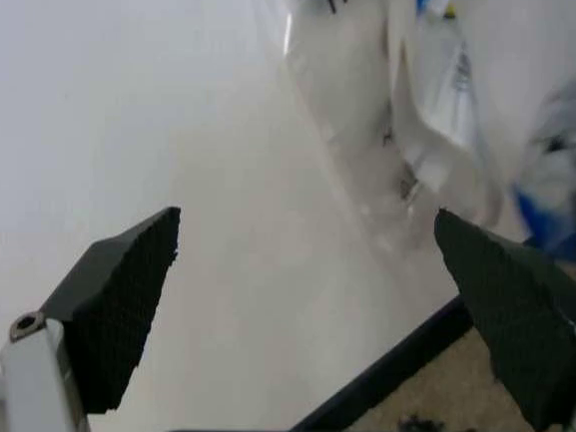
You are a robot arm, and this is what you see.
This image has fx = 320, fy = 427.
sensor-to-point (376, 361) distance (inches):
19.1
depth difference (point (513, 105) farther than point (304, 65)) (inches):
4.9
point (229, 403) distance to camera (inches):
17.2
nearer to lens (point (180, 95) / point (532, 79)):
point (180, 95)
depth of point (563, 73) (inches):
18.2
